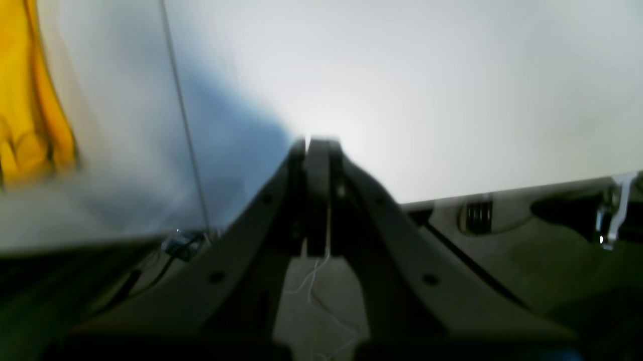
[INFO] the spot at pixel column 174, row 137 range from camera (cm): 17.5
[INFO] camera-to-spot at pixel column 505, row 52 distance (cm): 18.9
[INFO] straight-line distance the spot at pixel column 419, row 148 to the spot at pixel column 505, row 52 (cm): 8.8
